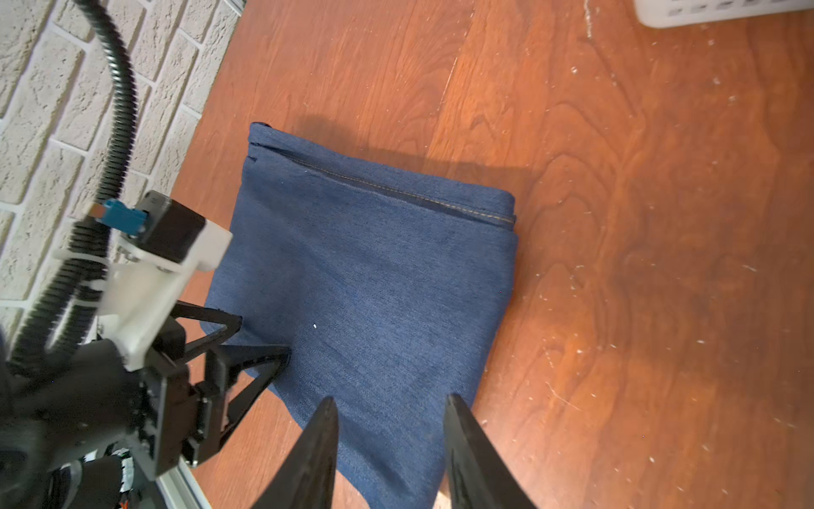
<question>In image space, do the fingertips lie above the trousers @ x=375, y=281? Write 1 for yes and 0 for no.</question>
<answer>0</answer>
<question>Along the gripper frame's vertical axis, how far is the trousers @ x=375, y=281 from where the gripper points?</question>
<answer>down 1.4 inches</answer>
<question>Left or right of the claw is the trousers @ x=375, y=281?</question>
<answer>left</answer>
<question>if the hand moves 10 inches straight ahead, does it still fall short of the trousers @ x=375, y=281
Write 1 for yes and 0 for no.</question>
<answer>0</answer>
